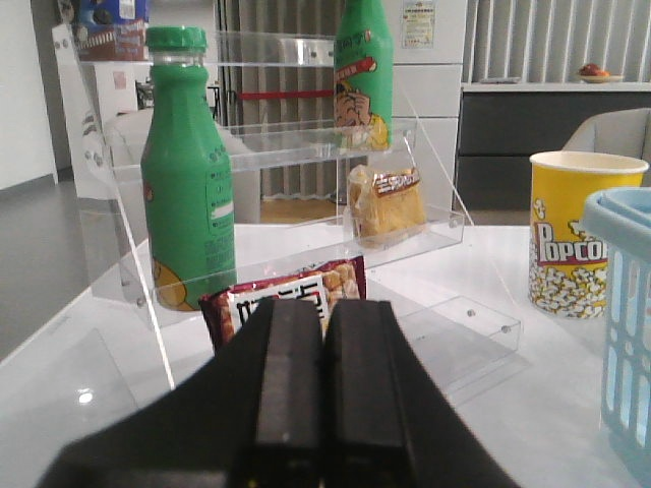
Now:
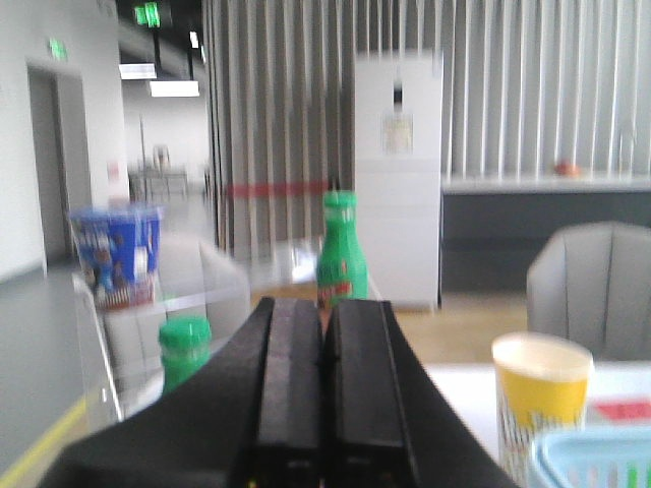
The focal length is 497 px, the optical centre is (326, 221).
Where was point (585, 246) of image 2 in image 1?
[618, 129]
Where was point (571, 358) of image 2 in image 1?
[621, 158]
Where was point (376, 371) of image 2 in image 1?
on the gripper
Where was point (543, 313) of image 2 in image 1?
hidden
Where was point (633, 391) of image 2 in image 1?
out of view
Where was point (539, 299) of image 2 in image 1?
hidden
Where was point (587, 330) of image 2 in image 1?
hidden
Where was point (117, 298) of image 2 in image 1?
[101, 37]
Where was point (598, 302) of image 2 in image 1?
hidden
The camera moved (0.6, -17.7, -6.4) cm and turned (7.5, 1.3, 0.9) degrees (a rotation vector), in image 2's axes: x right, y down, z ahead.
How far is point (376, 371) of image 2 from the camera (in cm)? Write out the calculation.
In image 1: it moves with the camera, so can't triangulate
Depth by eye ≈ 8.6 cm
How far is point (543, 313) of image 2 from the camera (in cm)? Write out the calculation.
In image 1: hidden, so can't triangulate
Depth by eye ≈ 168.4 cm
